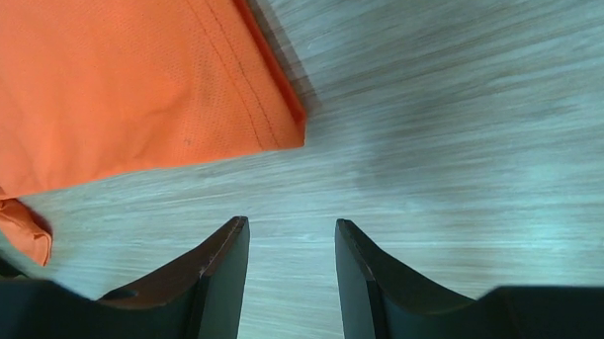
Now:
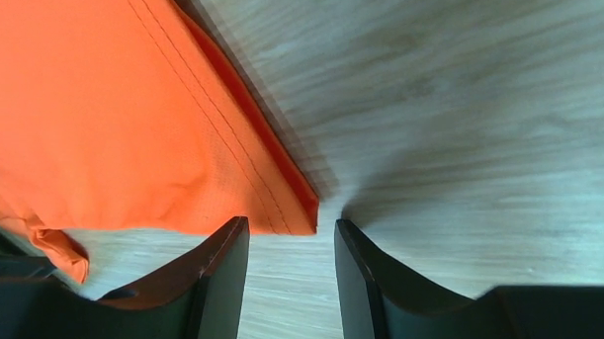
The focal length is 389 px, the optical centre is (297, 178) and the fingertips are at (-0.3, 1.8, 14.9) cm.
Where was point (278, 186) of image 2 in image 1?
[266, 94]
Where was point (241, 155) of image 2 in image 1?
[230, 60]
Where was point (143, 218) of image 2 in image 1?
[117, 163]
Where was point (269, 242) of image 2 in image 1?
[252, 177]
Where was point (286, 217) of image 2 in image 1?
[275, 132]
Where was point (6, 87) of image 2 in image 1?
out of view
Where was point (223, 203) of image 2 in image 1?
[208, 121]
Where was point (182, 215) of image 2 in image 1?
[161, 147]
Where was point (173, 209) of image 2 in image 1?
[151, 141]
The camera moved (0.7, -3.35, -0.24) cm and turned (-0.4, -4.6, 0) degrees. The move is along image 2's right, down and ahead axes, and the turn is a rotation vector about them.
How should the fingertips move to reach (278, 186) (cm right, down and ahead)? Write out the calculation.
In image 1: (266, 94)
Lens distortion: small
Without the rotation = (266, 94) rotated by (0.4, 4.6, 0) degrees = (297, 91)
Shift in y = 91 − 186 = -95 px
Pixels from centre = 91 − 178 = -87 px
Depth = (focal length × move down − pixels from centre × move ahead) ÷ shift = (389 × (-3.35) − (-87) × (-0.24)) ÷ (-95) = (-1303.15 − 20.88) ÷ (-95) = -1324.03 ÷ (-95) = 13.9 cm
Right of the camera = (x − centre x) × depth ÷ focal length = (278 − 297) × 13.9 ÷ 389 = -0.7 cm
Down from the camera = (y − centre y) × depth ÷ focal length = (186 − 178) × 13.9 ÷ 389 = 0.3 cm
Offset = (right, down, depth) − fingertips = (-0.7, 0.3, 13.9) − (-0.3, 1.8, 14.9) = (-0.4, -1.5, -1.0) cm
Would closing now pinch that exact spot? maybe
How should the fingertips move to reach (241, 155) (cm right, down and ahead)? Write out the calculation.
In image 1: (230, 60)
Lens distortion: small
Without the rotation = (230, 60) rotated by (0.4, 4.6, 0) degrees = (262, 58)
Shift in y = 58 − 155 = -97 px
Pixels from centre = 58 − 178 = -120 px
Depth = (focal length × move down − pixels from centre × move ahead) ÷ shift = (389 × (-3.35) − (-120) × (-0.24)) ÷ (-97) = (-1303.15 − 28.8) ÷ (-97) = -1331.95 ÷ (-97) = 13.7 cm
Right of the camera = (x − centre x) × depth ÷ focal length = (241 − 297) × 13.7 ÷ 389 = -2.0 cm
Down from the camera = (y − centre y) × depth ÷ focal length = (155 − 178) × 13.7 ÷ 389 = -0.8 cm
Offset = (right, down, depth) − fingertips = (-2.0, -0.8, 13.7) − (-0.3, 1.8, 14.9) = (-1.7, -2.6, -1.2) cm
Would closing now pinch that exact spot? no
